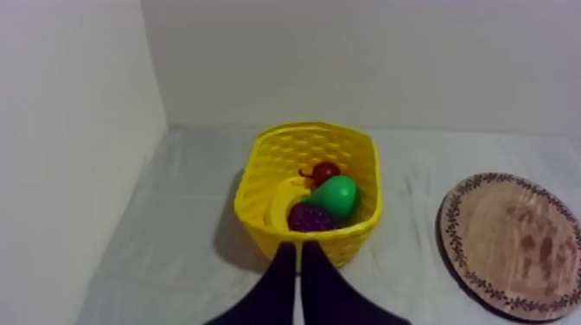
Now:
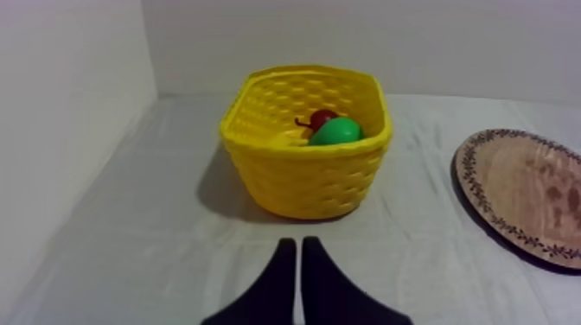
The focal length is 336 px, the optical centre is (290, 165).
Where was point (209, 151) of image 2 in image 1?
[221, 197]
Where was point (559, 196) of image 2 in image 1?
[533, 246]
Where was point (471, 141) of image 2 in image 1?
[458, 189]
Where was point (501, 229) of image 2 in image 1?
[472, 283]
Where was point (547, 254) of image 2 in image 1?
[509, 307]
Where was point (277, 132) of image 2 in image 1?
[283, 179]
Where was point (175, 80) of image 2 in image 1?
[184, 113]
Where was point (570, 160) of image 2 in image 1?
[550, 206]
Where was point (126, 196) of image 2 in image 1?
[150, 243]
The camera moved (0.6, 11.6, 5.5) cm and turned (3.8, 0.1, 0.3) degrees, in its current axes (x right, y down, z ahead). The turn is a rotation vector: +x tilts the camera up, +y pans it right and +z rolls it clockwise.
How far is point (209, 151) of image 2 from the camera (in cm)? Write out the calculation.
In image 1: (221, 197)
Lens distortion: small
Corrected for the turn = (221, 197) rotated by (-3.8, -0.1, -0.3) degrees = (220, 220)
Disparity in y = 220 − 151 = 69 px
Pixels from centre = 220 − 165 = 55 px
Depth = (focal length × move down − pixels from centre × move ahead) ÷ disparity = (336 × 11.6 − 55 × 5.5) ÷ 69 = (3897.6 − 302.5) ÷ 69 = 3595.1 ÷ 69 = 52.1 cm
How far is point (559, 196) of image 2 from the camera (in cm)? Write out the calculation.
In image 1: (533, 246)
Lens distortion: too large to triangulate
Depth by eye ≈ 37.4 cm
